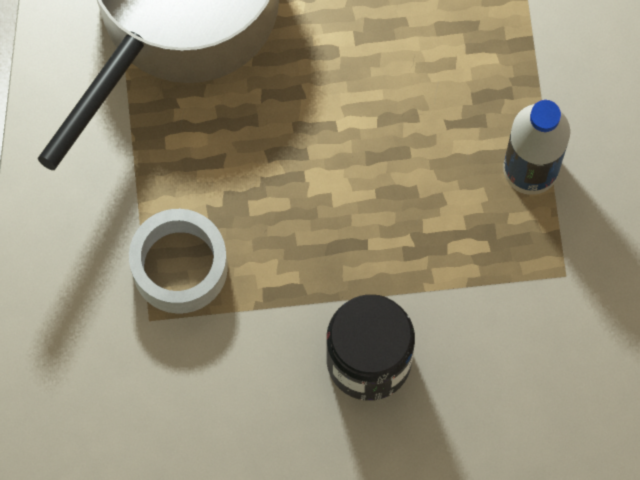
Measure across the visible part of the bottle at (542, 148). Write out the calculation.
Real size: about 5.8 cm
Edges: (509, 139), (564, 154)
Apparent size = sqrt((564 - 509)^2 + (154 - 139)^2) = 57 px
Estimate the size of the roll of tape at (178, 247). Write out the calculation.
Real size: about 10.7 cm
Edges: (178, 209), (178, 312)
Apparent size = 312 - 209 = 103 px
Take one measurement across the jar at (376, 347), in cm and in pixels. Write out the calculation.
Real size: about 8.8 cm
Edges: (326, 347), (413, 347)
Apparent size = 413 - 326 = 87 px
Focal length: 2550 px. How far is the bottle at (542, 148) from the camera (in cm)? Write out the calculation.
Depth = focal length * real size / apparent size = 2550 * 5.8 / 57 = 259.5 cm
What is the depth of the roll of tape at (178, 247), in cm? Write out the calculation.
Depth = focal length * real size / apparent size = 2550 * 10.7 / 103 = 264.9 cm
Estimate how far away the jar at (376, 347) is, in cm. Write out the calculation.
Depth = focal length * real size / apparent size = 2550 * 8.8 / 87 = 257.9 cm
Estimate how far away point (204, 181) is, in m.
2.715
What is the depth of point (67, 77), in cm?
274.6
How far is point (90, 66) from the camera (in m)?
2.749
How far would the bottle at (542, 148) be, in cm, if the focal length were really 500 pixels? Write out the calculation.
Depth = focal length * real size / apparent size = 500 * 5.8 / 57 = 50.9 cm
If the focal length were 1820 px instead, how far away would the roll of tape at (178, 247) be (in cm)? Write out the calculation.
Depth = focal length * real size / apparent size = 1820 * 10.7 / 103 = 189.1 cm
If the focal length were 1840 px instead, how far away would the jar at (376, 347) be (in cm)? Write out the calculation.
Depth = focal length * real size / apparent size = 1840 * 8.8 / 87 = 186.1 cm
